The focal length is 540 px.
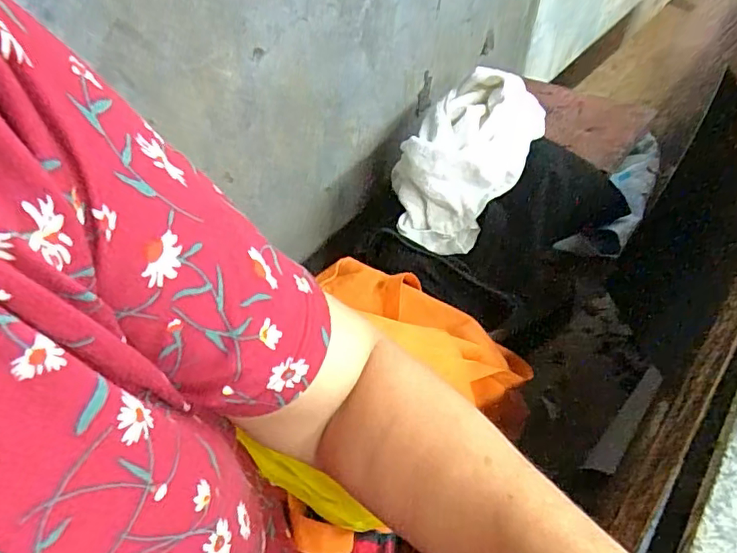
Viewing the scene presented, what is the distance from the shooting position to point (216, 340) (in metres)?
0.22

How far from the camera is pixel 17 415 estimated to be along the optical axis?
6.52 inches

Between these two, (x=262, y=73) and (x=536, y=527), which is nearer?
(x=536, y=527)

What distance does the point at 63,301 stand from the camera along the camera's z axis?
0.17 meters

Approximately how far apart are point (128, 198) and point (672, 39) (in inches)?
42.29

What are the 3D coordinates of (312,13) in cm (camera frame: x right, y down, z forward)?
(-5.4, -26.7, 56.8)

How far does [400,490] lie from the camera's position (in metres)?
0.25

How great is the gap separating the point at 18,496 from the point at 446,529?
0.532 feet

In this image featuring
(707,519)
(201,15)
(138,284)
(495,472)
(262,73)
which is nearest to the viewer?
(138,284)

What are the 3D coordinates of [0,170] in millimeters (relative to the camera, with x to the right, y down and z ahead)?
(-97, -28, 156)

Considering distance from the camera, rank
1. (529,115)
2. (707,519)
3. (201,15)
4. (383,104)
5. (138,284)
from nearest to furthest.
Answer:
(138,284) → (707,519) → (201,15) → (529,115) → (383,104)

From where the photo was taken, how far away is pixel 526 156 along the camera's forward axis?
649 mm

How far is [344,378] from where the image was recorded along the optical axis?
276 millimetres

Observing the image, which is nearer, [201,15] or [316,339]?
[316,339]

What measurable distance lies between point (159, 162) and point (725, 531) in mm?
335

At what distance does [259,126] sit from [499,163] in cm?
27.8

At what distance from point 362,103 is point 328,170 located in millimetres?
97

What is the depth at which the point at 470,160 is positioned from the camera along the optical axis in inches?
24.92

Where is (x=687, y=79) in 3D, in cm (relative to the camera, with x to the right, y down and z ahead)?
(57.4, -35.5, 93.0)

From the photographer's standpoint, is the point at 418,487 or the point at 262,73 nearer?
the point at 418,487

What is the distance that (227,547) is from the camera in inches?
9.43

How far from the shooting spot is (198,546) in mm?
226

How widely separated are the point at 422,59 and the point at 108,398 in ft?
2.26
